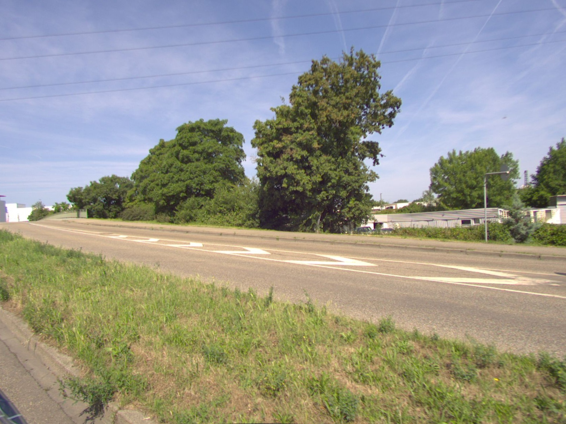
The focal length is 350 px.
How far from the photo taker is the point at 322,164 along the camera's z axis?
64.1 ft

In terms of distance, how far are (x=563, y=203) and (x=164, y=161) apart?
160ft

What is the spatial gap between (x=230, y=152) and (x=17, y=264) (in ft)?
86.4

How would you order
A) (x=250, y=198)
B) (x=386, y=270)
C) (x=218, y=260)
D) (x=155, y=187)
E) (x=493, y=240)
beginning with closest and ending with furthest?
1. (x=386, y=270)
2. (x=218, y=260)
3. (x=493, y=240)
4. (x=250, y=198)
5. (x=155, y=187)

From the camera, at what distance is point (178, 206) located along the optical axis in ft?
99.0

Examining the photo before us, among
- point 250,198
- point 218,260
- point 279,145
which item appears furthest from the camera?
point 250,198

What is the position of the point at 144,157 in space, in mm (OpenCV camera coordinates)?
(-16113, -6169, 40173)

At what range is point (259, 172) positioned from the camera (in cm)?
2433

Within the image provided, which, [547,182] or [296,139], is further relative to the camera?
[547,182]

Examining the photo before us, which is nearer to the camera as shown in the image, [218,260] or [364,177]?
[218,260]

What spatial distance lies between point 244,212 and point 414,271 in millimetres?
18599

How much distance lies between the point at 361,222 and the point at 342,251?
914cm

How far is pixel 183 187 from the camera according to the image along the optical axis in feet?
103

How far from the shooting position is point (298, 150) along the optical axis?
19.4 metres

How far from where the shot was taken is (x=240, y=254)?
10966 mm

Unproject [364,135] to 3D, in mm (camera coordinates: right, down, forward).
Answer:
(5038, -4614, 22132)

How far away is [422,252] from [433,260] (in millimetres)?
2273

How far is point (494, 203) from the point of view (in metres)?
46.4

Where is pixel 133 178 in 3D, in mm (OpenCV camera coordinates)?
(-18279, -3980, 42149)

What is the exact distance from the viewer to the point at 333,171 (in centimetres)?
1953

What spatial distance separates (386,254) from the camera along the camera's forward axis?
467 inches

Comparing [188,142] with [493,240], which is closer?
[493,240]

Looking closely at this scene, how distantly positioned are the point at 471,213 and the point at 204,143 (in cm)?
3178
